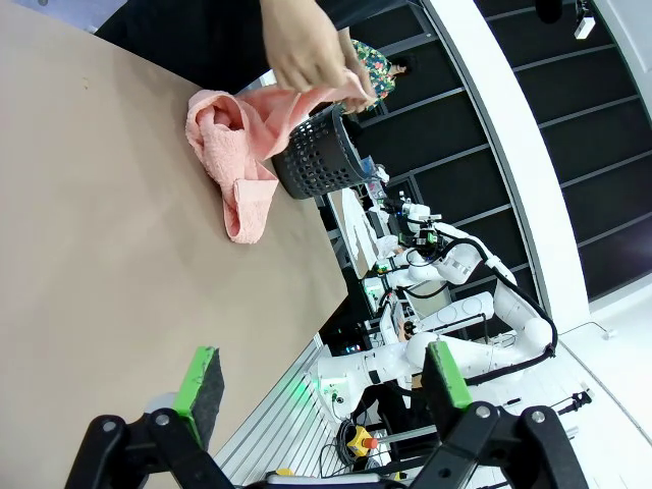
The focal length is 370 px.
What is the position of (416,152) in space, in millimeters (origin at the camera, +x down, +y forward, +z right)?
(-1287, 4640, 1191)

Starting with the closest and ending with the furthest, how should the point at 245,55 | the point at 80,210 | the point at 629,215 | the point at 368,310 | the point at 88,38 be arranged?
the point at 80,210 → the point at 88,38 → the point at 245,55 → the point at 368,310 → the point at 629,215

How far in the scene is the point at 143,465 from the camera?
0.297 feet

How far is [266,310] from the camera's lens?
26.09 inches

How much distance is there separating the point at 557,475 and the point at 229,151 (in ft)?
1.97

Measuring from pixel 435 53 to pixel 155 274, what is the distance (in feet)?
16.44

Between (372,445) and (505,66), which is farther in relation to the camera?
(505,66)

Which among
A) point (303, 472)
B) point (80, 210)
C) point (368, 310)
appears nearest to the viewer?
point (80, 210)

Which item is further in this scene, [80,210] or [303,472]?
[303,472]

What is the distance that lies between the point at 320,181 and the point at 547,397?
314.7cm

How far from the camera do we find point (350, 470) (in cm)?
105.6

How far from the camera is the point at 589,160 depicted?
12.144 ft

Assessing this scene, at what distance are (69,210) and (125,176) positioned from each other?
114 millimetres

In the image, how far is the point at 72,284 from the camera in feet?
0.97

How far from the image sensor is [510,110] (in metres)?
3.93

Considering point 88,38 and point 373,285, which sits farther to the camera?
point 373,285

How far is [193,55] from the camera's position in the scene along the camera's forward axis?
24.11 inches

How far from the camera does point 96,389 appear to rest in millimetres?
279

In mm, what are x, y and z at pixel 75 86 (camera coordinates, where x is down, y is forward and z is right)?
(-204, 354, -308)

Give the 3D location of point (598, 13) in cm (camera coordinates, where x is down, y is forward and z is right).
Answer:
(-322.1, 325.2, 371.7)

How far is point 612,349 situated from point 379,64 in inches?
138.43

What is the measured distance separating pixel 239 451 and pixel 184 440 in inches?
25.82

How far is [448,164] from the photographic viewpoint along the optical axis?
14.865 ft
